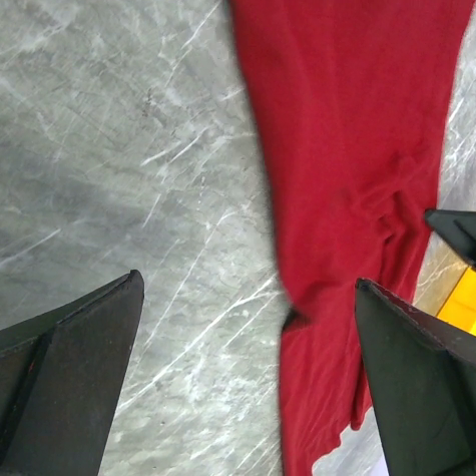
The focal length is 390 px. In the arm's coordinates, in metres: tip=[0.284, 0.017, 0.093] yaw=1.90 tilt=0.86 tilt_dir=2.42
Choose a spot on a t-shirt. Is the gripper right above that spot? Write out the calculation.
T-shirt: pixel (345, 145)
Going straight down, the gripper lands at: (138, 216)
Error right in the image ≈ 0.167 m
Error up in the image ≈ 0.007 m
Image right, in the arm's axes = (cos(yaw), sin(yaw)) = (cos(1.90), sin(1.90)) = (-0.323, 0.946)
Image up, in the arm's axes = (-sin(yaw), cos(yaw)) = (-0.946, -0.323)
Move = error right × image right + error up × image up = 0.167 × (-0.323, 0.946) + 0.007 × (-0.946, -0.323) = (-0.061, 0.156) m
Target = tip + move = (0.284, 0.017) + (-0.061, 0.156) = (0.223, 0.173) m
Distance to move = √((-0.061)² + 0.156²) = 0.168 m
Lined up (within 0.02 m)? 0.168 ≥ 0.02, so no
